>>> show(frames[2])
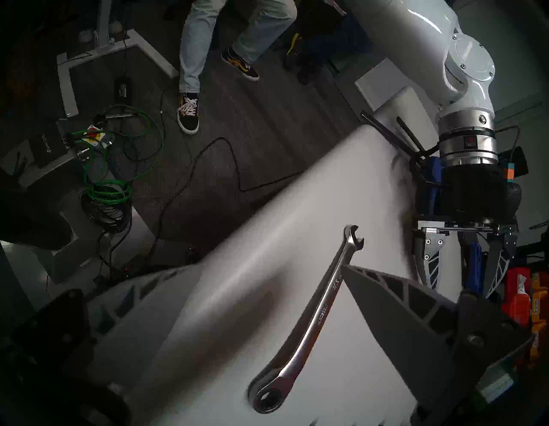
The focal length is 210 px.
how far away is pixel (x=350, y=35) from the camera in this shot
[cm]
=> 133.5 cm
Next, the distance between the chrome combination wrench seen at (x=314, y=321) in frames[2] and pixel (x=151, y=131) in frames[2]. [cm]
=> 111.6 cm
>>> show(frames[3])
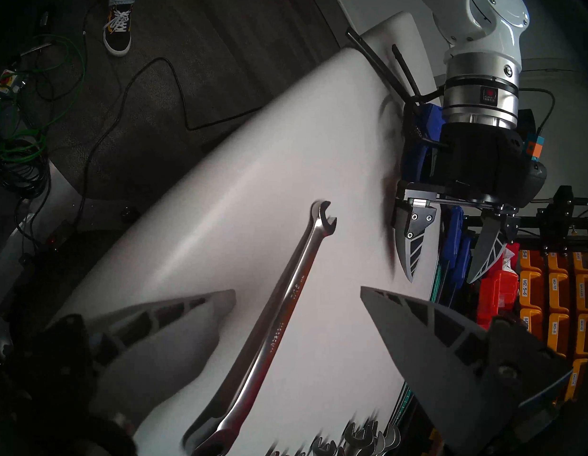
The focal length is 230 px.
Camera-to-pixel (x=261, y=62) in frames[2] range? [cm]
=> 146.2 cm
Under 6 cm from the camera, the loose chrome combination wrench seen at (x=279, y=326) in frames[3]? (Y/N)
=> N
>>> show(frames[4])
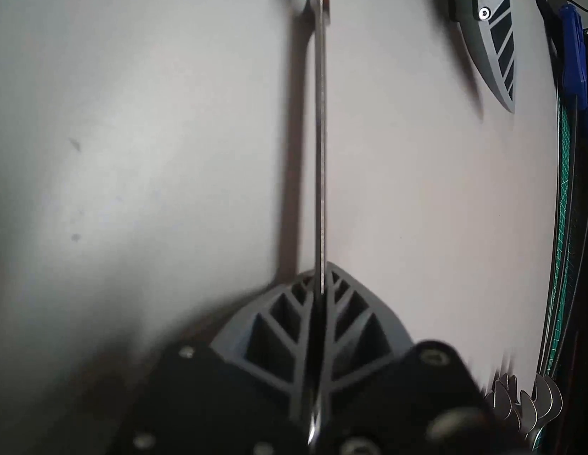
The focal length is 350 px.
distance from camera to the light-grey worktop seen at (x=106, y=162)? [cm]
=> 7.8 cm
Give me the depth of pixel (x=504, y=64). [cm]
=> 16.6 cm
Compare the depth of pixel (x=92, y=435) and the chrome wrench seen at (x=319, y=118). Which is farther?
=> the chrome wrench seen at (x=319, y=118)
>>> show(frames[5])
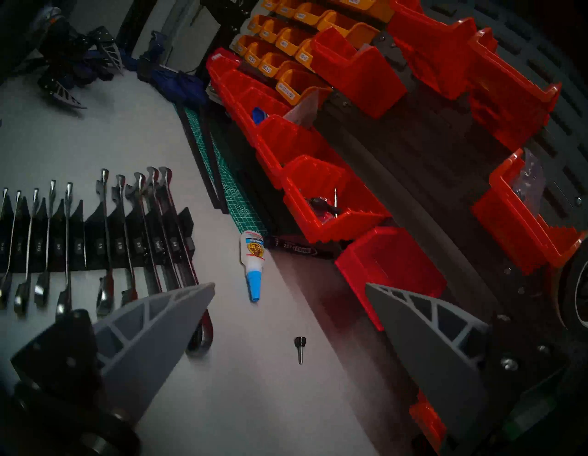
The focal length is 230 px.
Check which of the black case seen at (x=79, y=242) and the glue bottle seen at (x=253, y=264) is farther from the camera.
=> the glue bottle
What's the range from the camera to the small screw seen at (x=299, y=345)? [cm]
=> 27.1 cm
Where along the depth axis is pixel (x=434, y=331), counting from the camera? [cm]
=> 6.3 cm
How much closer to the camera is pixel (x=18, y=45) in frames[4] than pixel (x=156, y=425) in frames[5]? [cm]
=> 7.3 cm
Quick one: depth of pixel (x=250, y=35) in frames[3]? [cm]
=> 111.4 cm
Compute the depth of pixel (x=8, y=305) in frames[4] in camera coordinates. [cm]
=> 6.6 cm
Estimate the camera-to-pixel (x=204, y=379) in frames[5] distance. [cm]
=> 18.7 cm
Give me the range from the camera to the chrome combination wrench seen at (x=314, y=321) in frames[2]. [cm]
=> 14.1 cm
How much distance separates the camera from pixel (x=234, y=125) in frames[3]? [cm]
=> 106.9 cm
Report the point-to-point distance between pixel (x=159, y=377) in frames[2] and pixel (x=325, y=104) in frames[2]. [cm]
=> 203.2 cm
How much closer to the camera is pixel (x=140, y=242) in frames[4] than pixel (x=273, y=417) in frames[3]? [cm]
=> 4.9 cm
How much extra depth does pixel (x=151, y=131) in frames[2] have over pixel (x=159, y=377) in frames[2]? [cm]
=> 86.1 cm
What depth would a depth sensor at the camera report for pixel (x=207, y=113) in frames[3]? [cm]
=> 97.1 cm
